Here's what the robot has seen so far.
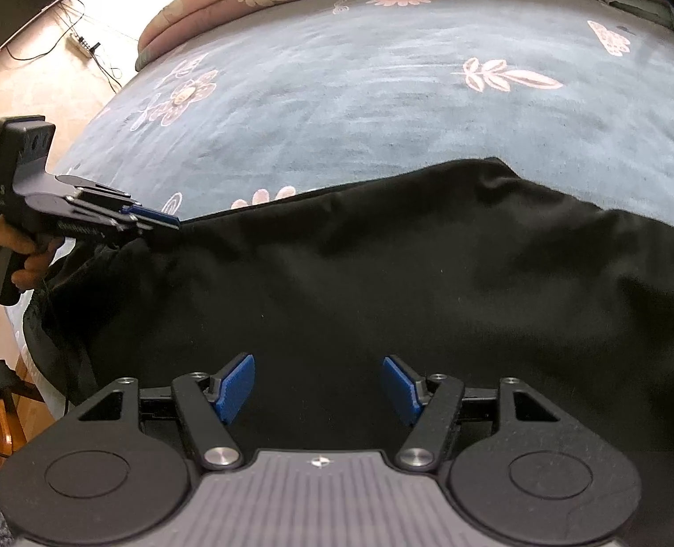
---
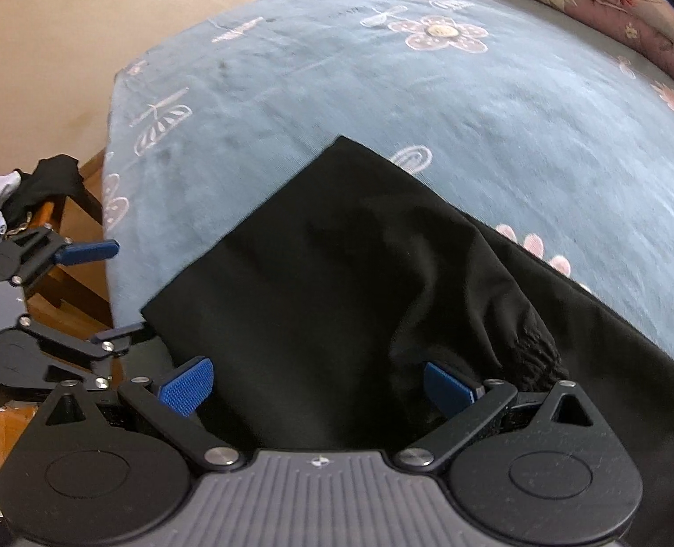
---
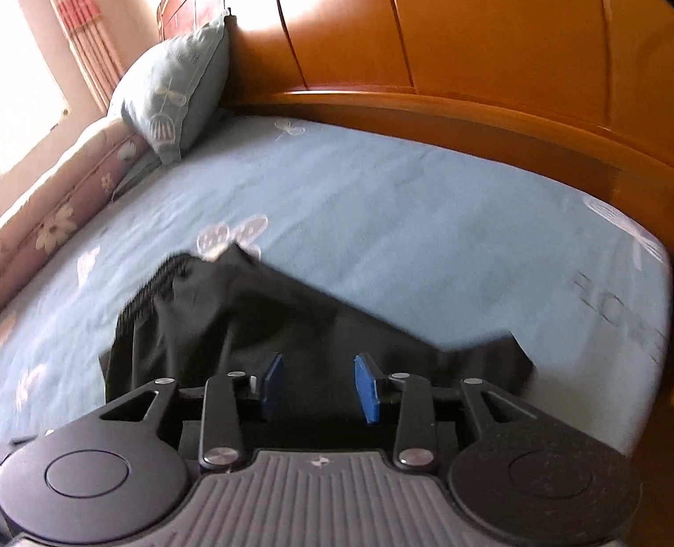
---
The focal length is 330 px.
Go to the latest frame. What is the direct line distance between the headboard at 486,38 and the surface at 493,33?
A string stretched from the headboard at 486,38 to the surface at 493,33 would measure 0.4 in.
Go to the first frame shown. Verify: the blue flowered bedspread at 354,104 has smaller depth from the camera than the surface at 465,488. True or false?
False.
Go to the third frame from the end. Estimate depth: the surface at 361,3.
The surface at 361,3 sits 19.4 in from the camera.
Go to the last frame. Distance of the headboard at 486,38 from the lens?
Along the camera's viewing axis, the headboard at 486,38 is 10.4 in out.
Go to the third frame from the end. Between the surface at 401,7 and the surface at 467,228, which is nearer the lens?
Out of the surface at 467,228 and the surface at 401,7, closest to the camera is the surface at 467,228.
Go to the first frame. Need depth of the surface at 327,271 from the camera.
The distance from the camera to the surface at 327,271 comes out to 8.7 in.
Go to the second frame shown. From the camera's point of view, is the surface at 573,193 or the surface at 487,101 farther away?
From the camera's viewpoint, the farther of the surface at 487,101 and the surface at 573,193 is the surface at 487,101.
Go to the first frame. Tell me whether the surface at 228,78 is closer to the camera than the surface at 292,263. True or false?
False.
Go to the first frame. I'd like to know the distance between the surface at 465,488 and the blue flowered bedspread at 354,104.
From the surface at 465,488 to the blue flowered bedspread at 354,104 it is 13.6 in.
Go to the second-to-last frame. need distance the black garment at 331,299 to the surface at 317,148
From the black garment at 331,299 to the surface at 317,148 it is 6.4 in.
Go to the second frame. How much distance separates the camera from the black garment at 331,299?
The camera is separated from the black garment at 331,299 by 7.9 in.
